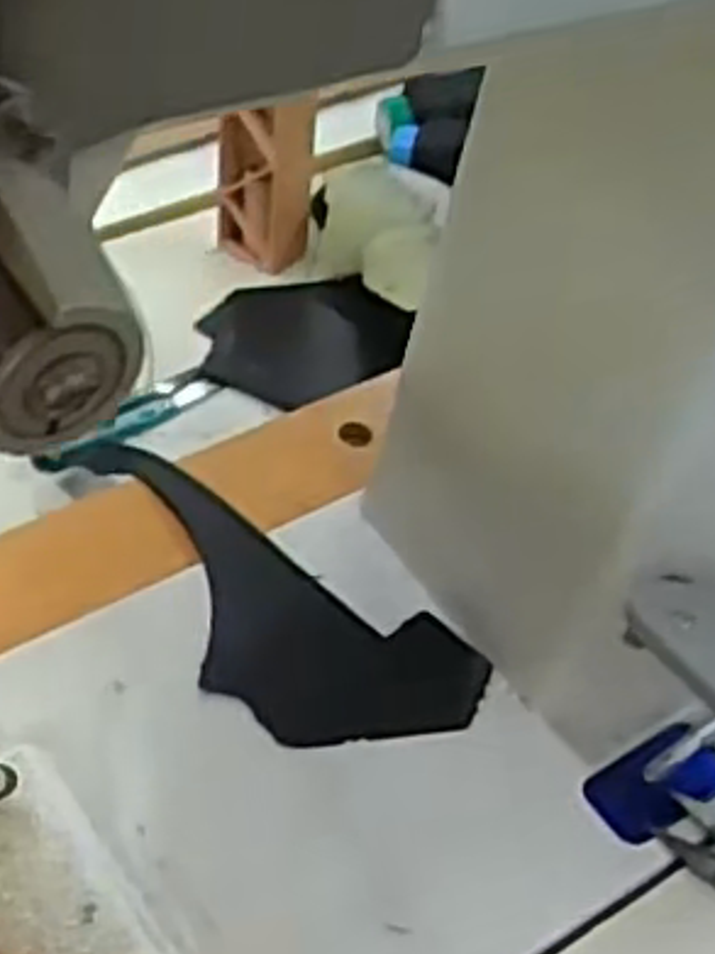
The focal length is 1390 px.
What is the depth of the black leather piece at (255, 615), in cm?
50.8
